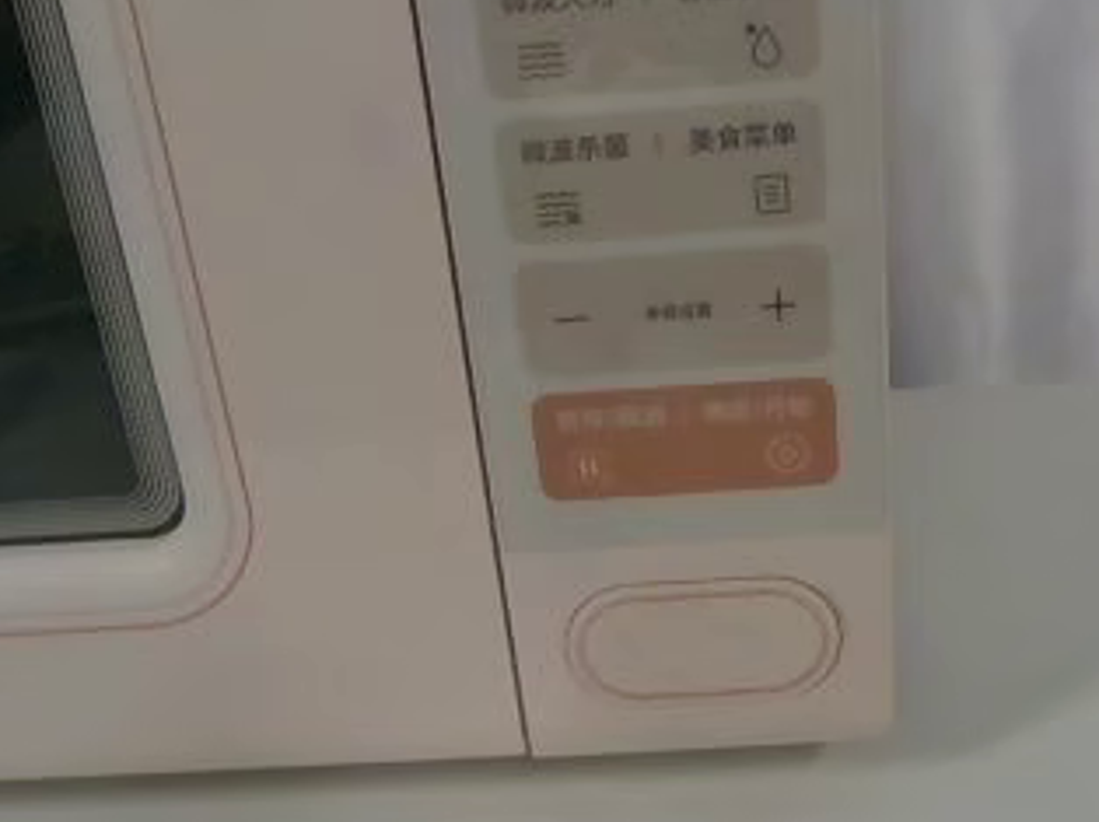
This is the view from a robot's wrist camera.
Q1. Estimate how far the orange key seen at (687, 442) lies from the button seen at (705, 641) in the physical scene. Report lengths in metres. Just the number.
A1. 0.047

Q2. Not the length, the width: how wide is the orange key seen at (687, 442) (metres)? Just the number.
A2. 0.023

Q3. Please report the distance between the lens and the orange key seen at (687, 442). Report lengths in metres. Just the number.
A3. 0.272

